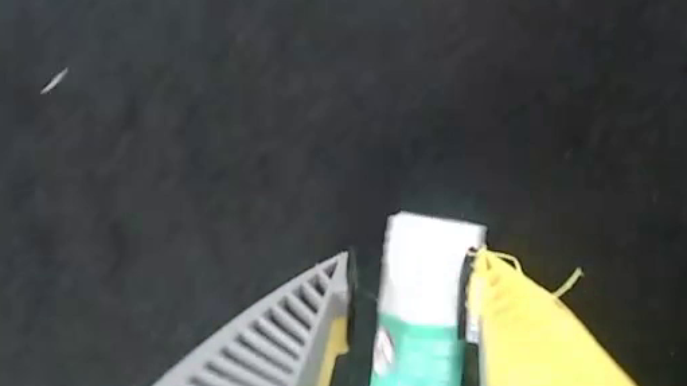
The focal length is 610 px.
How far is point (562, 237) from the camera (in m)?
0.160
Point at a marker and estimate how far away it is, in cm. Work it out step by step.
Position in the image: (417, 377)
Edge pixels: (375, 340), (461, 351)
Size in pixels = √((461 − 375)² + (351 − 340)²) = 87 px
Actual size ≈ 1.9 cm
Depth = focal length × actual size ÷ size in pixels = 610 × 1.9 ÷ 87 = 13.3 cm
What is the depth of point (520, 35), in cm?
15.6
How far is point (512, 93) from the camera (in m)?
0.158
